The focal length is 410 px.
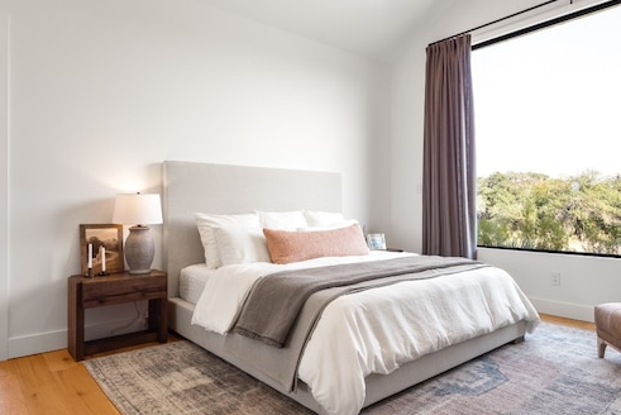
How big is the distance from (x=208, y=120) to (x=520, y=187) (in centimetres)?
318

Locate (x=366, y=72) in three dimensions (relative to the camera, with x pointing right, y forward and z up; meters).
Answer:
(0.69, 5.10, 1.65)

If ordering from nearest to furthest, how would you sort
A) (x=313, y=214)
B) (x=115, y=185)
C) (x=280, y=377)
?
1. (x=280, y=377)
2. (x=115, y=185)
3. (x=313, y=214)

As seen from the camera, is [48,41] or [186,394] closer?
[186,394]

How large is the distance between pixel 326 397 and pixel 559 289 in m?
3.01

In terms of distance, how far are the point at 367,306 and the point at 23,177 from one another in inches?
98.0

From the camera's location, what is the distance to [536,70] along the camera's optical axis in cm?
408

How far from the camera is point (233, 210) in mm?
3757

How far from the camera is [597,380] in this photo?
2.33 m

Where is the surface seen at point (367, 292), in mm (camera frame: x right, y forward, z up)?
(296, 2102, -444)

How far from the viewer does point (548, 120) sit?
402 centimetres

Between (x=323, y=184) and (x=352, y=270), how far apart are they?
2045mm

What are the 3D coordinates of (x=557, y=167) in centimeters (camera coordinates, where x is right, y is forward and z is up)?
(239, 394, 38)

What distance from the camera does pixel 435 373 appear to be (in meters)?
2.32

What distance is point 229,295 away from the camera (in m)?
2.56

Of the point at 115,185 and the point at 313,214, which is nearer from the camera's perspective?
the point at 115,185

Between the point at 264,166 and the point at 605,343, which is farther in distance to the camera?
the point at 264,166

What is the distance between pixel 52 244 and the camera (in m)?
2.96

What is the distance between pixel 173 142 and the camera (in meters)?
3.56

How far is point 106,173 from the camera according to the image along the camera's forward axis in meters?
3.20

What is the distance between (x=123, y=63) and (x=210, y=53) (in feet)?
2.61

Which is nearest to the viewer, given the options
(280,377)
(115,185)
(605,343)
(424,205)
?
(280,377)

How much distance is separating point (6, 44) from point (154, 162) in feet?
3.91
